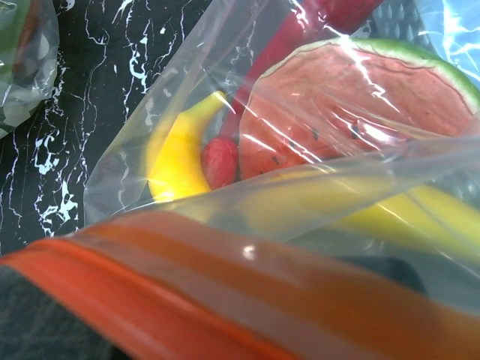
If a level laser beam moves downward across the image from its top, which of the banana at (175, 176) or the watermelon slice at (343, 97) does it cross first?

the watermelon slice

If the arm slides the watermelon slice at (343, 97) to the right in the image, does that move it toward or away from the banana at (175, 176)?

away from

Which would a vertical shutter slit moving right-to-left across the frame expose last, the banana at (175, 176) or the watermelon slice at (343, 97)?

the banana

